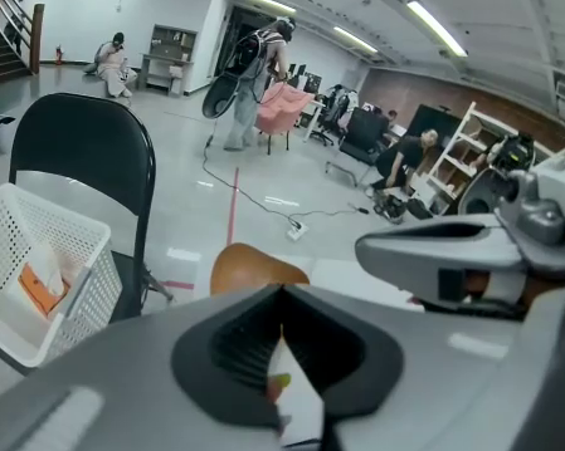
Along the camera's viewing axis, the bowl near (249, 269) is 0.49 m out.
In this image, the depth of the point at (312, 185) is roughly 2.03 m.
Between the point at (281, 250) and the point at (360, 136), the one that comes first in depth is the point at (281, 250).
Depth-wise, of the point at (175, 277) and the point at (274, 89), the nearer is the point at (175, 277).
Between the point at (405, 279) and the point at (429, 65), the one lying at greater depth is the point at (429, 65).
